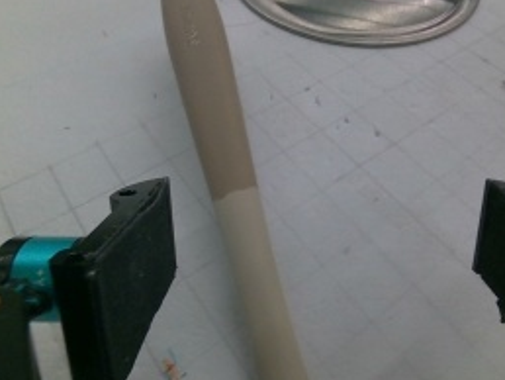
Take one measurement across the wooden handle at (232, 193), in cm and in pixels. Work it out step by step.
Actual size ≈ 1.7 cm
Endpoints: (212, 198), (258, 187)
Size in pixels = sqrt((258 - 212)^2 + (198 - 187)^2) = 47 px
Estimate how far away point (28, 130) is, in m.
0.176
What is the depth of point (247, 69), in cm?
20.2
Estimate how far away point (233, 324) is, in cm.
13.1
